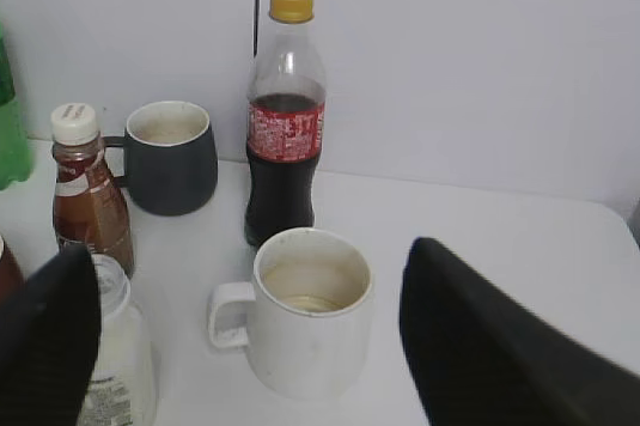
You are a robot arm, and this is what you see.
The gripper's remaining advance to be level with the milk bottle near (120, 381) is 14.7 centimetres.
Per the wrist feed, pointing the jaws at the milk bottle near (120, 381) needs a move down.
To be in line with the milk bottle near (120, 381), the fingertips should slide 7.1 centimetres left.
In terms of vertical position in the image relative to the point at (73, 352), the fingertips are further up.
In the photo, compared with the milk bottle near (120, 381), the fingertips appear higher.
